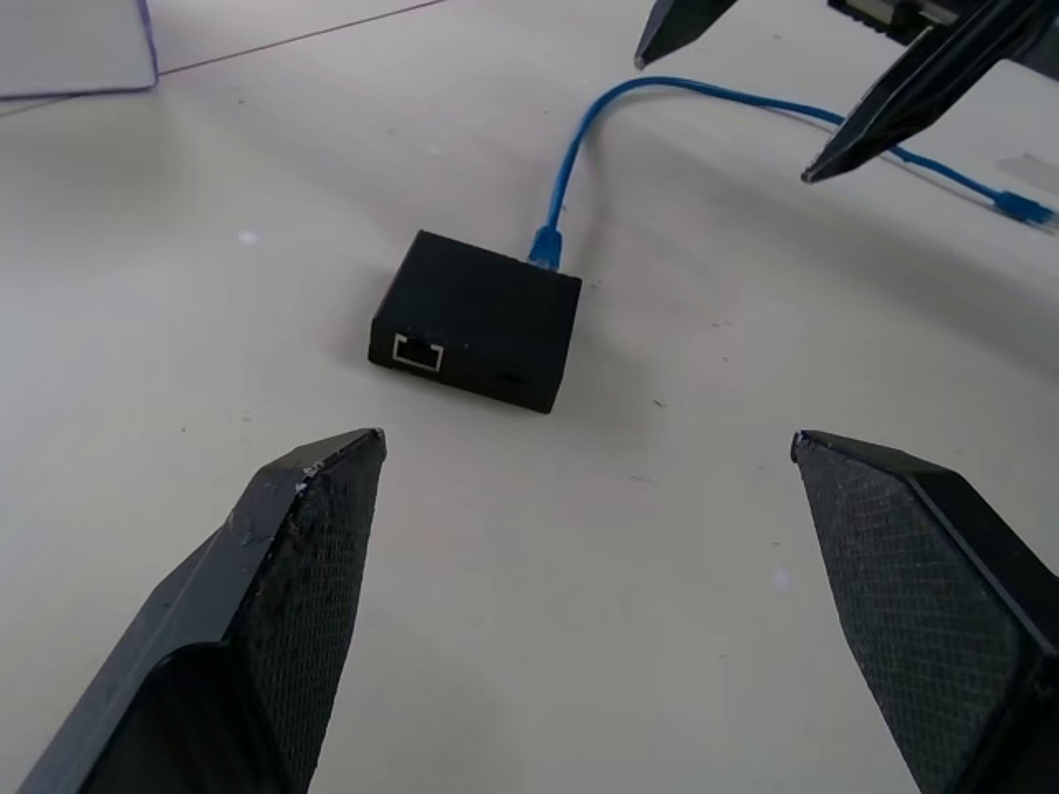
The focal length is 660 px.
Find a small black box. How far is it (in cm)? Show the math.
Pixel: (472, 318)
Opposite edges: (388, 294), (569, 347)
Span in pixels = √((569 - 388)² + (347 - 294)²) = 189 px
True span ≈ 5.4 cm
Distance = focal length × true span / span in pixels = 660 × 5.4 / 189 = 18.9 cm
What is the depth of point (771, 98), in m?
0.383
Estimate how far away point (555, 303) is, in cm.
20.1
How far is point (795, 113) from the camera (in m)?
0.385
